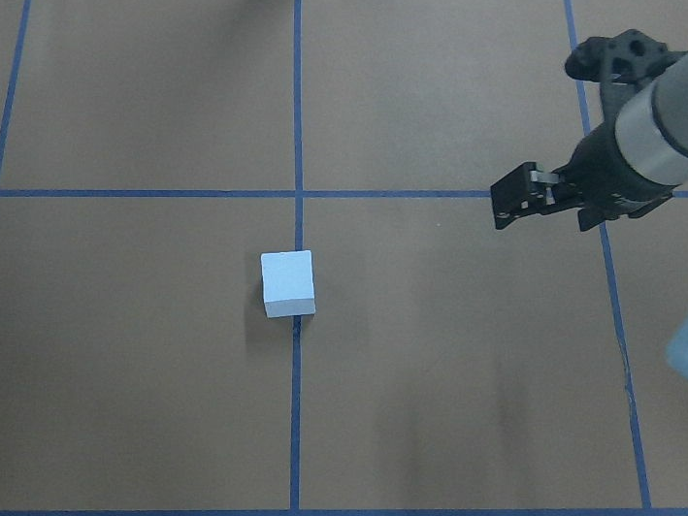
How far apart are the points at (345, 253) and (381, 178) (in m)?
0.118
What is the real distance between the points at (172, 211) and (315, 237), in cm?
19.2
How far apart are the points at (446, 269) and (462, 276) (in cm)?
2.2
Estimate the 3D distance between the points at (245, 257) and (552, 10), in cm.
60.2
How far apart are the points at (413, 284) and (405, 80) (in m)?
0.310
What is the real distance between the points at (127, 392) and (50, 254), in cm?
21.0
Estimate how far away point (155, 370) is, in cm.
81.4
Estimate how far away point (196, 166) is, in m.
0.913
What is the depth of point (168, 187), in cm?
90.1
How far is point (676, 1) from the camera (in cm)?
102.2
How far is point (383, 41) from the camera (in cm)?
98.6
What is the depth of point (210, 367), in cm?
81.6
